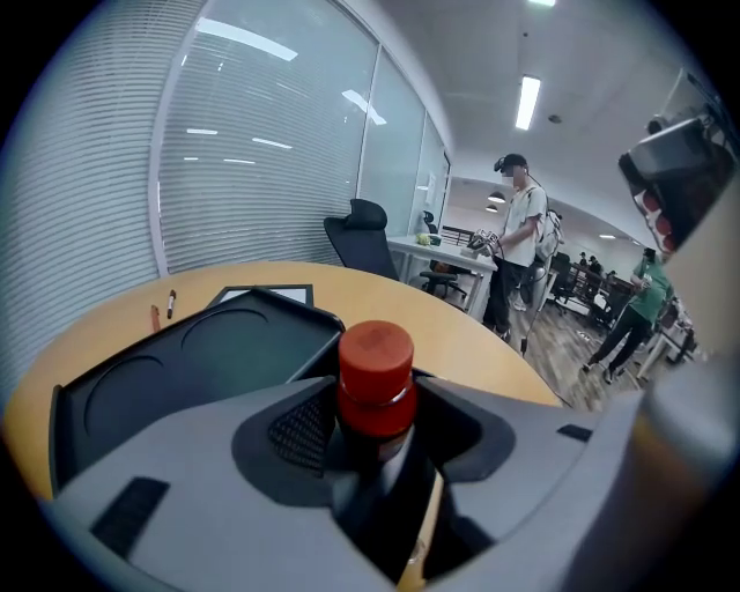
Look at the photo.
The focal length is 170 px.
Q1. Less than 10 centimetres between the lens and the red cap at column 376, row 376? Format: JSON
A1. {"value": true}

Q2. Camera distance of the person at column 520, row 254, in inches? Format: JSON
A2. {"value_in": 42.0}

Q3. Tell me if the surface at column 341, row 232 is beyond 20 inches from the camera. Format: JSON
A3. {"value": true}

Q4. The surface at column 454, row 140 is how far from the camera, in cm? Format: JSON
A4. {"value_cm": 278.2}

